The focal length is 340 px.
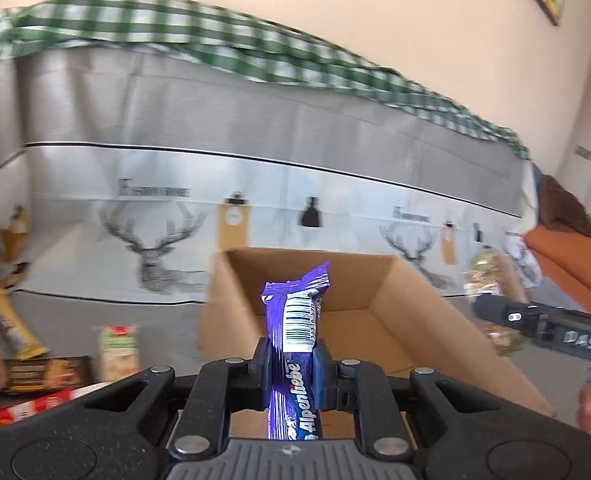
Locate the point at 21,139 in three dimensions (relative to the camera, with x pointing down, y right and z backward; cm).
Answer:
(-16.2, -41.4, -37.1)

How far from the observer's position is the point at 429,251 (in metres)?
0.859

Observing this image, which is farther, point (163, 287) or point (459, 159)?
point (459, 159)

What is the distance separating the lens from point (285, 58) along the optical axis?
580mm

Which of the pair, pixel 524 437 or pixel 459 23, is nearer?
pixel 524 437

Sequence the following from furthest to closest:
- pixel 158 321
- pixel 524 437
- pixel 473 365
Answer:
pixel 158 321, pixel 473 365, pixel 524 437

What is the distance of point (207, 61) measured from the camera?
503 mm

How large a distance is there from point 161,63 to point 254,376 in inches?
22.08

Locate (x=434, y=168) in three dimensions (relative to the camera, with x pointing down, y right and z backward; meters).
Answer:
(-0.198, 0.375, -0.850)

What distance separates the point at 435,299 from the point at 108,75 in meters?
0.611

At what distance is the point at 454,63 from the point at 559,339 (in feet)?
3.477

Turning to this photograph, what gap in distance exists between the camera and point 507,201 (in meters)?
1.091

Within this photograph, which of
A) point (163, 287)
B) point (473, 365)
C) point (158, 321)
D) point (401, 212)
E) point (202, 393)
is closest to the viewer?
point (202, 393)

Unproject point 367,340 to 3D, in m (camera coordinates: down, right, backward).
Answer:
(0.144, 0.104, -0.465)

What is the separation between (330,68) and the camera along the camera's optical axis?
63.3 cm

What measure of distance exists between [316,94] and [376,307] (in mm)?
429

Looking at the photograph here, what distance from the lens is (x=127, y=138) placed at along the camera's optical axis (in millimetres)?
498

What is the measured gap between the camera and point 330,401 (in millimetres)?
95

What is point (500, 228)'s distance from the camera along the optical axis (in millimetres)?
1079

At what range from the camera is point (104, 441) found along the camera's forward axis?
2.08 inches

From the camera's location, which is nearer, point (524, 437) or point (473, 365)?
point (524, 437)

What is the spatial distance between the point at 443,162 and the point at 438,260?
0.894 ft

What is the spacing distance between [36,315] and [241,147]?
442 millimetres
